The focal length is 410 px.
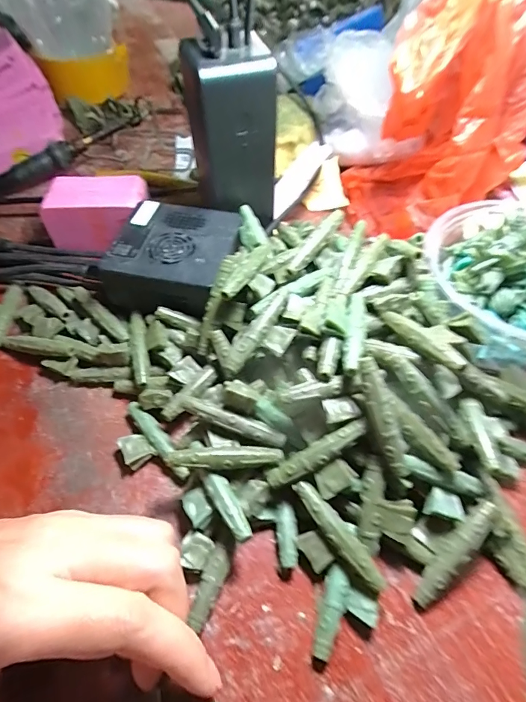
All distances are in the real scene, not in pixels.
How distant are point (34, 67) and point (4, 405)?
29.7 centimetres

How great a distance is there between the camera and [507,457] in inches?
8.83

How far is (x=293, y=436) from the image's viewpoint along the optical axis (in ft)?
0.70

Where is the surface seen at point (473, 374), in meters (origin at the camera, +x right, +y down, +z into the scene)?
(0.108, 0.012, 0.210)

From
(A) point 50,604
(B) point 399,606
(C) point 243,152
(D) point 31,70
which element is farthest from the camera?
(D) point 31,70

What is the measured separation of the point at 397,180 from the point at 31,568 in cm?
33.9

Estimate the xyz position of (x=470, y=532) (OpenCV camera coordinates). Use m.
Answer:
(0.097, 0.084, 0.189)

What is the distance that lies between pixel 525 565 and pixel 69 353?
27.0cm

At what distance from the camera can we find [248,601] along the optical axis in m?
0.19

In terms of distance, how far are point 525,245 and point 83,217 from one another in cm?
28.3

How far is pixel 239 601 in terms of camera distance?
19.0 cm

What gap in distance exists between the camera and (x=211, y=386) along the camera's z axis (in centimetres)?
23.7

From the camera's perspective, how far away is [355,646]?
181 millimetres

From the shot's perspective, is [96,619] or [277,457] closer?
[96,619]

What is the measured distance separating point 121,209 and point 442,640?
0.31 m

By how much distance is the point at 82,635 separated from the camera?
138mm

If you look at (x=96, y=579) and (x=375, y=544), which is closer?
(x=96, y=579)

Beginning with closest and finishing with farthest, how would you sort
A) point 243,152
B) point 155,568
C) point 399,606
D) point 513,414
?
point 155,568, point 399,606, point 513,414, point 243,152

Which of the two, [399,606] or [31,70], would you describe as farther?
[31,70]

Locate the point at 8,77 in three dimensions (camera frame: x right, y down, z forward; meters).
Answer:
(-0.233, -0.250, 0.373)

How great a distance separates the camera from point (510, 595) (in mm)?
193

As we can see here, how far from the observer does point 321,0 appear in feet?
1.98

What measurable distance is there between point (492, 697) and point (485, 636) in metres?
0.02
